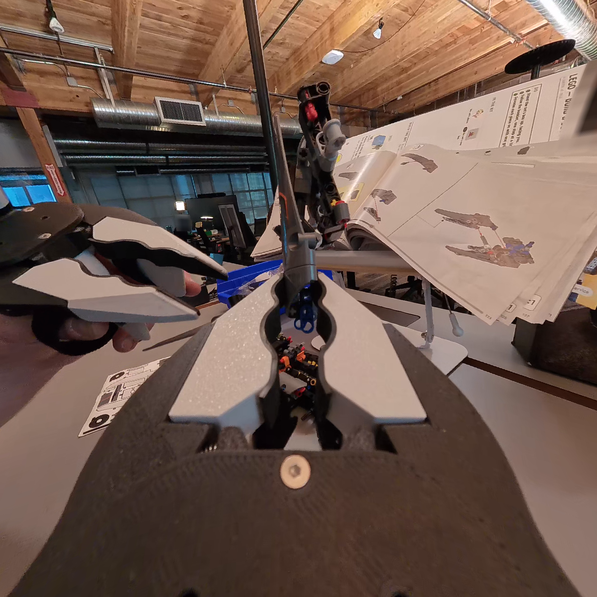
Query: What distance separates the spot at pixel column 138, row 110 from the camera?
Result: 3.721 m
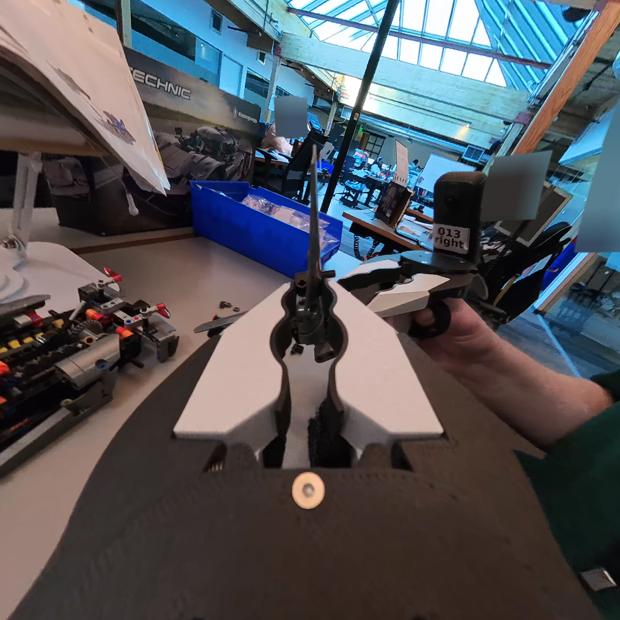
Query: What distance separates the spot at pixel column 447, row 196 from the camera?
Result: 0.252 m
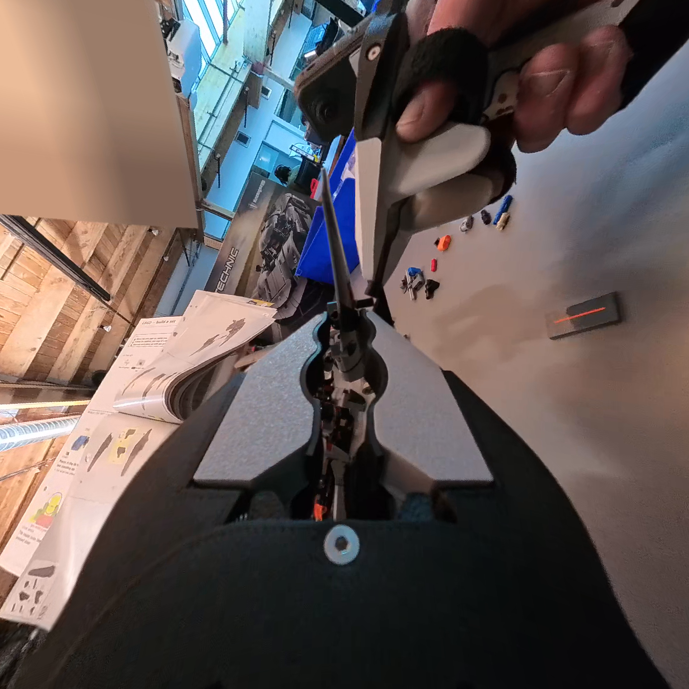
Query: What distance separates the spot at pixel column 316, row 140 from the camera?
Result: 3.516 m
